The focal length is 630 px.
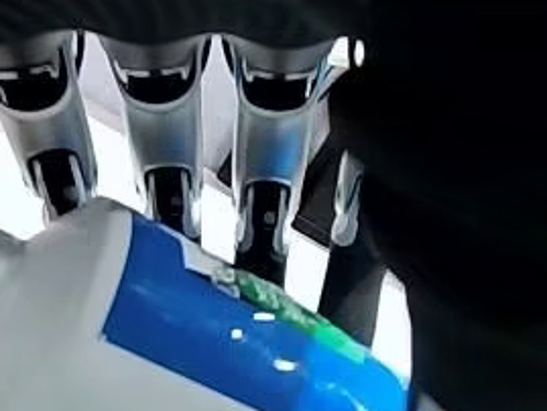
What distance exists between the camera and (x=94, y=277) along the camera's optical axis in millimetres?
102

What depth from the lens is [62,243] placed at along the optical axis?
10.9 centimetres

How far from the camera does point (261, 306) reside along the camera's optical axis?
123 mm

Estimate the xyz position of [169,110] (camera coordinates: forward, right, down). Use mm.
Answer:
(136, -22, -19)

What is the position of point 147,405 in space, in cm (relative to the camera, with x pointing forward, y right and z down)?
(10.3, -2.1, 3.4)

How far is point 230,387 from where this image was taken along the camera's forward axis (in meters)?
0.109

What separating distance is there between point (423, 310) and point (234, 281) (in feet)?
0.190

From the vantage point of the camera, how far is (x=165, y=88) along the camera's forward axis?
0.420ft

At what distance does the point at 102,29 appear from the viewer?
9.2 cm

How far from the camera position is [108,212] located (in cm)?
11.0

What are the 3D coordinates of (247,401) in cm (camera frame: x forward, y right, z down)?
(11.0, -0.5, 3.5)

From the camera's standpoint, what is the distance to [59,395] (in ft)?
0.316

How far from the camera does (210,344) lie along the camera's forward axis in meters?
0.110
